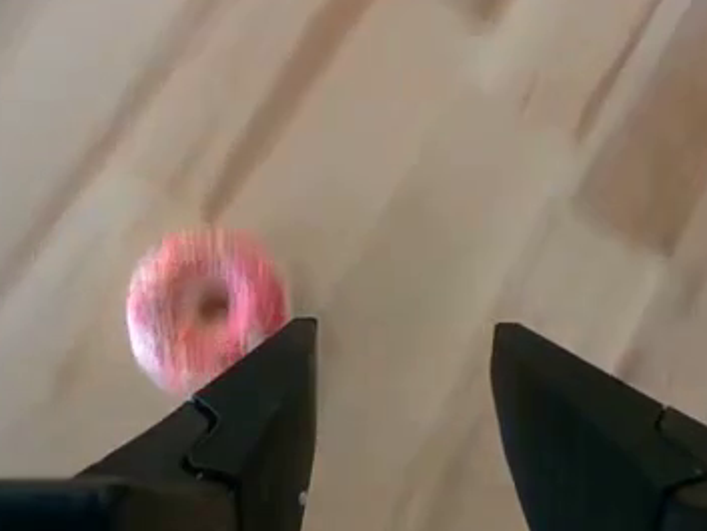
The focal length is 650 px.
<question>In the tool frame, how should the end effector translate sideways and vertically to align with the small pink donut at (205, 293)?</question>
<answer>2.4 inches to the left, then 1.3 inches down.</answer>
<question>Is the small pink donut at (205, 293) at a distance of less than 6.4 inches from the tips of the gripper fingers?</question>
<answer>Yes.</answer>
